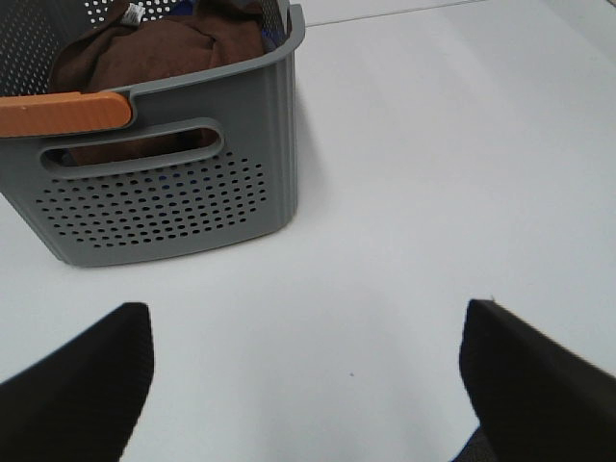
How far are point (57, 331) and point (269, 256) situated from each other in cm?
18.5

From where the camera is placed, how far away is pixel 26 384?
79mm

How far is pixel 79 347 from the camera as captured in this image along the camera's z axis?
92 mm

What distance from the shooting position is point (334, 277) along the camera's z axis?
42.2cm

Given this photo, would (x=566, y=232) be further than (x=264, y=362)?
Yes

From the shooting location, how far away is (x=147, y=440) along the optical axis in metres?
0.339

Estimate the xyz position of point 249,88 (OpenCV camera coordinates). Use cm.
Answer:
(-3.6, -7.8, 30.6)

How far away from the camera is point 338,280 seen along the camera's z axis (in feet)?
1.380

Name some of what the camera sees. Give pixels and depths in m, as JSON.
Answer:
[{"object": "orange handle", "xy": [62, 113], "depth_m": 0.280}]

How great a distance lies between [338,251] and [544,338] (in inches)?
13.53

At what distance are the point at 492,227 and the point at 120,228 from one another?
1.097 feet

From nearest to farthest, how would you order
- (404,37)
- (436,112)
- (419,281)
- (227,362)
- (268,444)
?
(268,444) → (227,362) → (419,281) → (436,112) → (404,37)

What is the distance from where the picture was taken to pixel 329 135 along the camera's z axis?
54.9cm

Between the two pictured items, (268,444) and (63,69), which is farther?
(63,69)

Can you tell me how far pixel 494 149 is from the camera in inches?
20.69

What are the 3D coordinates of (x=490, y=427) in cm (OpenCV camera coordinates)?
(4.1, 4.9, 10.7)

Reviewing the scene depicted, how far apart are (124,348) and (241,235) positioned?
0.330m

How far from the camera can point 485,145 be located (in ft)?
1.741
